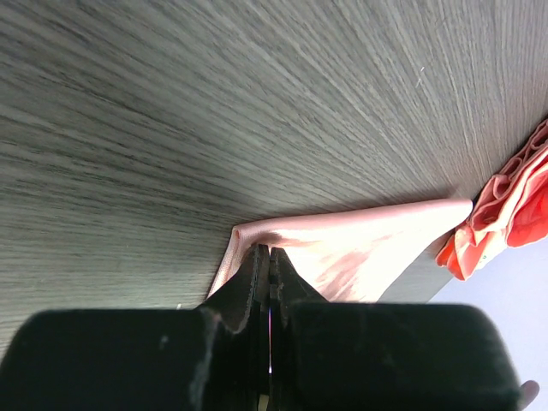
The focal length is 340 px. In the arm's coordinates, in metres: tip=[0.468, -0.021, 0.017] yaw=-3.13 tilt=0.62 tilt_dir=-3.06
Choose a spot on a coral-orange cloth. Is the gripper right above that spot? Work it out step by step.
Coral-orange cloth: pixel (509, 216)
Where the gripper would land: (260, 241)
Error right in the picture: about 0.289 m
Error up in the picture: about -0.144 m, ignoring height (the point only appears above the landing spot because of the viewpoint)
Picture right, in the arm's axes = (cos(yaw), sin(yaw)) = (cos(-3.13), sin(-3.13)) = (-1.000, -0.012)
Picture up, in the arm's axes = (-sin(yaw), cos(yaw)) = (0.012, -1.000)
Move = error right * picture right + error up * picture up = 0.289 * (-1.000, -0.012) + (-0.144) * (0.012, -1.000) = (-0.291, 0.141) m
Goal = tip + move = (0.468, -0.021) + (-0.291, 0.141) = (0.177, 0.120) m
Length of the move = sqrt((-0.291)^2 + 0.141^2) = 0.323 m
Lined up (within 0.02 m)? 0.323 >= 0.02, so no
